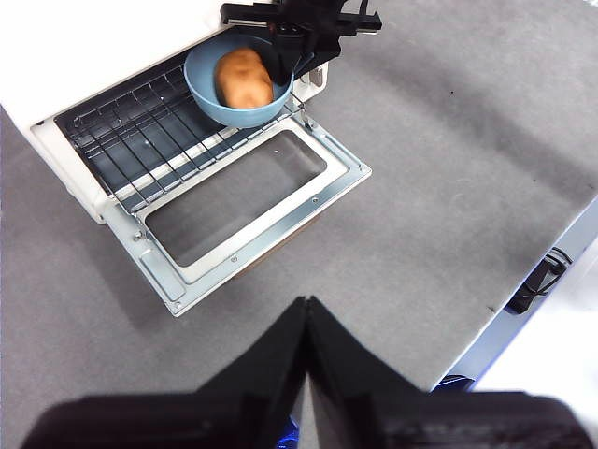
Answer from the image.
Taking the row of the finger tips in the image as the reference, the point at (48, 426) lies below it.
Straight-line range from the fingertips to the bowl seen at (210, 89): 43.1 cm.
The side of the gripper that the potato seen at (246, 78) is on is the left.
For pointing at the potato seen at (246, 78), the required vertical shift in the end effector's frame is up.
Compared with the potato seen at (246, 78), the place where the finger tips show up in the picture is lower.
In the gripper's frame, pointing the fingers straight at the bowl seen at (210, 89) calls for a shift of 11.2 cm left and 4.6 cm up.
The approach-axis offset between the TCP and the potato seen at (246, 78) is 38.8 cm.
